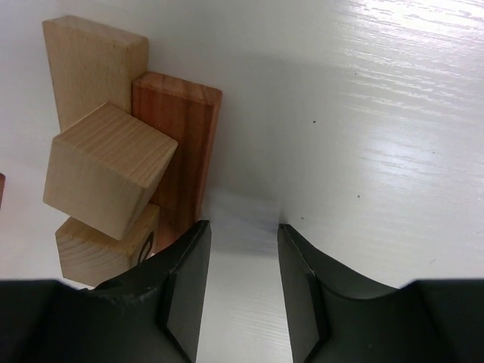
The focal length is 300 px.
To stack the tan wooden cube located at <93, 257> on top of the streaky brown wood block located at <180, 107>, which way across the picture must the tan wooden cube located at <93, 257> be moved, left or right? Right
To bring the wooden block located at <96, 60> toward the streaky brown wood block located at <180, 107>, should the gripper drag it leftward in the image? No
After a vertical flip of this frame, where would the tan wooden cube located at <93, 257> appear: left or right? Left
